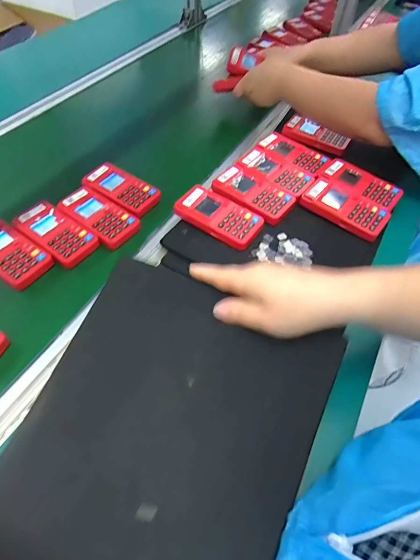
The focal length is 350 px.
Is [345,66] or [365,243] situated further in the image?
[345,66]

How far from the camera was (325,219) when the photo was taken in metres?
0.501

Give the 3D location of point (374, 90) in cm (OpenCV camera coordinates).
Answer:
(23.3, -26.8, 49.3)

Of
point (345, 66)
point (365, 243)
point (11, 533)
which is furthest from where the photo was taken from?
point (345, 66)

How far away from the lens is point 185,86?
3.880ft

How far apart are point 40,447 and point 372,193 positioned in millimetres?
523

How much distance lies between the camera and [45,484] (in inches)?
12.28

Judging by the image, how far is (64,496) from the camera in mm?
311

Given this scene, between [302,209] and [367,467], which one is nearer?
[367,467]

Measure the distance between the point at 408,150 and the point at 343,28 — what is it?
683 millimetres

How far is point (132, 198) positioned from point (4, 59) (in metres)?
1.548

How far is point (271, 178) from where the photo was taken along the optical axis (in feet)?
1.766

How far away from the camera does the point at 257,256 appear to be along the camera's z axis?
469 mm

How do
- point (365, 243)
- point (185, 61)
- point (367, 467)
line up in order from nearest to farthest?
point (367, 467) < point (365, 243) < point (185, 61)

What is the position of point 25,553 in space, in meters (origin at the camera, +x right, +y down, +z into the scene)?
(-0.147, 0.219, 0.279)

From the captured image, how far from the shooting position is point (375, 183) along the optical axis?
0.519 meters

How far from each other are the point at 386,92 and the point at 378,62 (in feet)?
0.848

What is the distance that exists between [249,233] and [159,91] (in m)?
1.092

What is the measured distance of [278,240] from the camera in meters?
0.490

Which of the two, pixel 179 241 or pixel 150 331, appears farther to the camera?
pixel 179 241

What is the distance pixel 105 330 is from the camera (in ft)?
1.218

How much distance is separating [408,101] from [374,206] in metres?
0.138

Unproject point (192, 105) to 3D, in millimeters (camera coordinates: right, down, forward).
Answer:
(-63, -630, 1261)
